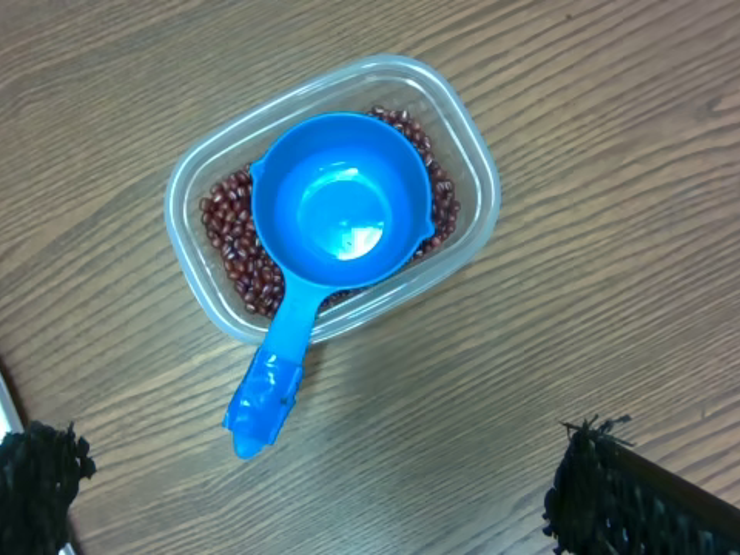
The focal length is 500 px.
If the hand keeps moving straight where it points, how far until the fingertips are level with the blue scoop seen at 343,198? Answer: Around 18.9 centimeters forward.
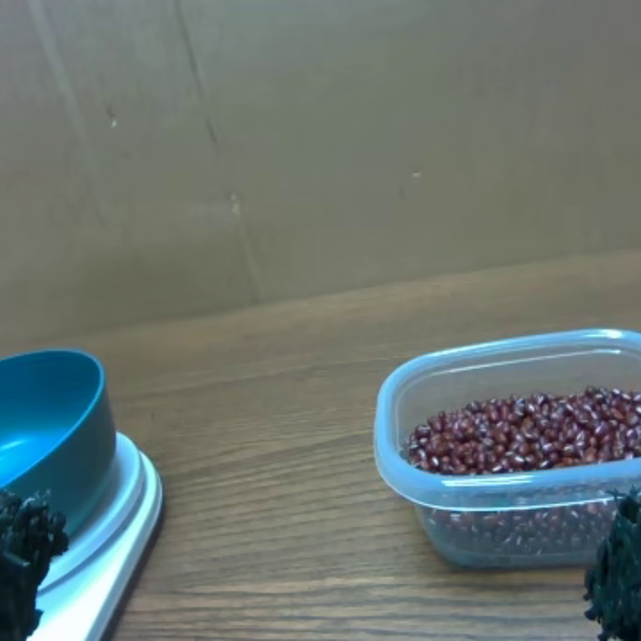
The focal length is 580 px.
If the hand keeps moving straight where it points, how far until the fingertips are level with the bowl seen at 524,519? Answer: Around 12.1 centimeters forward.
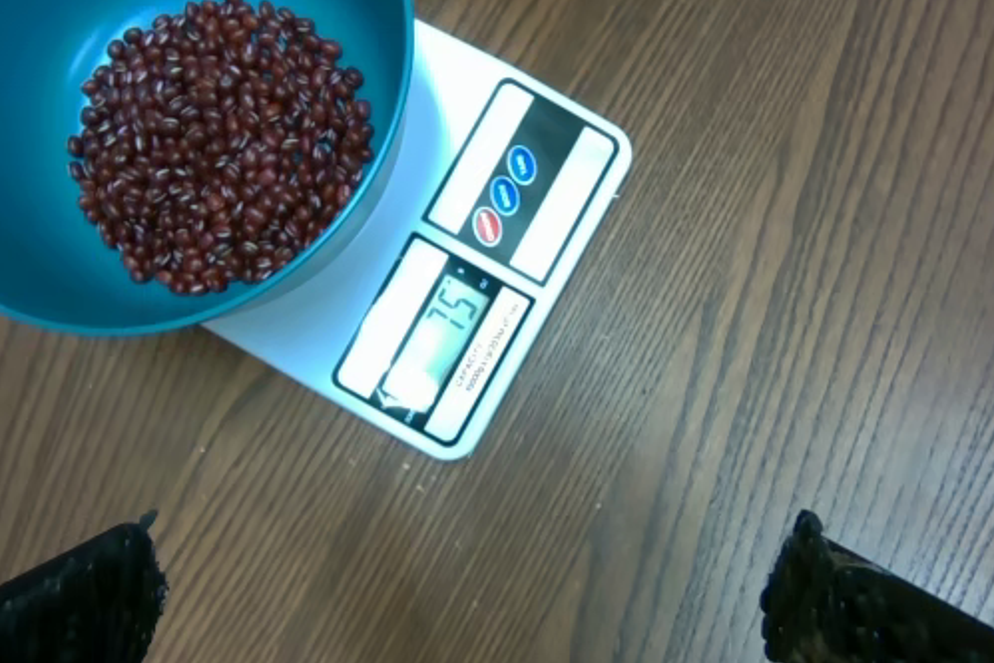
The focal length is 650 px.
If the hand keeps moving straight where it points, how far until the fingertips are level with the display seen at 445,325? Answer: Around 16.0 centimeters forward.
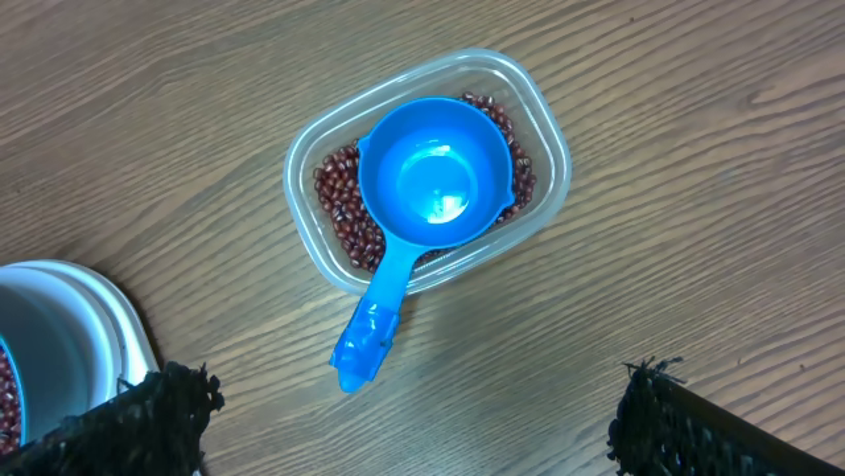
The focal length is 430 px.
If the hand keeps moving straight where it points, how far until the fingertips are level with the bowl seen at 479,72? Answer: Around 20.4 centimeters forward.
